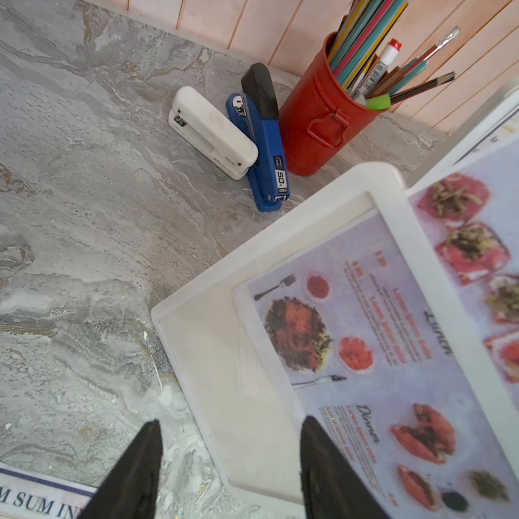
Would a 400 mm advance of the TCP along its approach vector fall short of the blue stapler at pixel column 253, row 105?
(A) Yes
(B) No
(B)
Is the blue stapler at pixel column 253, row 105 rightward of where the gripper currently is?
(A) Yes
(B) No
(A)
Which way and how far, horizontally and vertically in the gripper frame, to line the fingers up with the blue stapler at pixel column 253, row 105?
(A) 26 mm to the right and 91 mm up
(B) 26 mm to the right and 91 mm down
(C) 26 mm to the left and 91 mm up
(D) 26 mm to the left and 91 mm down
(A)
